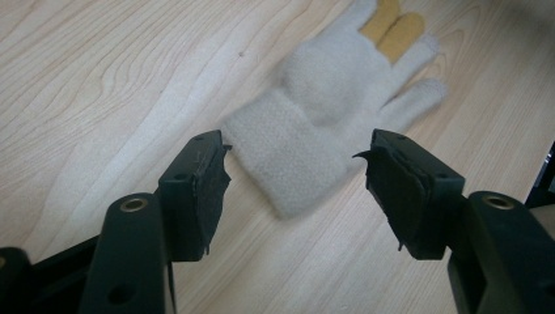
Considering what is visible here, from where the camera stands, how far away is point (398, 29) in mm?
236

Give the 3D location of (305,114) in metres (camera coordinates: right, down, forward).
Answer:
(0.020, -0.030, 0.201)

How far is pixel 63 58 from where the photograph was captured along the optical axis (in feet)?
0.596

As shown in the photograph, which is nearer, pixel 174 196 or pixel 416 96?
pixel 174 196

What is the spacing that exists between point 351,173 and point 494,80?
0.166m

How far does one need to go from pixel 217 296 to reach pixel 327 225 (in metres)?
0.078

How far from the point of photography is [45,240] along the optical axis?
152 millimetres

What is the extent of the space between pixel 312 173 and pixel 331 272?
0.208 ft

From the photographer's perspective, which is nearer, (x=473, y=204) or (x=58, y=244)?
(x=473, y=204)

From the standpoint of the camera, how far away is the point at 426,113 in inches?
8.79

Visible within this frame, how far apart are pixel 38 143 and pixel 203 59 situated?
112 millimetres

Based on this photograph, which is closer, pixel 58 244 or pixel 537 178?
pixel 58 244

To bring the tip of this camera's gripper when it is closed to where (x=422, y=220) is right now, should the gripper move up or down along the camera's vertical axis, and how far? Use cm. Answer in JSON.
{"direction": "down", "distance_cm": 2.2}

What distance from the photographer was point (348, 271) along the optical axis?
0.178 m

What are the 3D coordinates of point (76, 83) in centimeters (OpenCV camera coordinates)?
(-12.8, -4.7, 17.9)

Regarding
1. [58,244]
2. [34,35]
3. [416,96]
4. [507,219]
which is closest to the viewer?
[507,219]

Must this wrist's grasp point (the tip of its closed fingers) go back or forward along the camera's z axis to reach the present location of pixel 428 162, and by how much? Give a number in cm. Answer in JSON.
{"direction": "back", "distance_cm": 2.6}

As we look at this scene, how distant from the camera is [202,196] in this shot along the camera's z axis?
0.265 ft

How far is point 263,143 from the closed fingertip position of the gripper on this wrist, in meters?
0.080

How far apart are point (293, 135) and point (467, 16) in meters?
0.213

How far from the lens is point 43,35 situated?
18.3 centimetres

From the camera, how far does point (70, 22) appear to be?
0.621 ft

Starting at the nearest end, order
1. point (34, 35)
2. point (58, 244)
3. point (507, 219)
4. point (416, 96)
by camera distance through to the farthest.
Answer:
point (507, 219), point (58, 244), point (34, 35), point (416, 96)

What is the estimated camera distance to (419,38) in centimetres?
24.1

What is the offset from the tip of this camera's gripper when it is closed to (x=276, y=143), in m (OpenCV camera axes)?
(-0.005, -0.005, 0.081)

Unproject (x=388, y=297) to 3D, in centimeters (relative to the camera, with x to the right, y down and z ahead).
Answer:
(7.0, 8.9, 17.8)

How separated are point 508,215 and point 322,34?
0.632ft
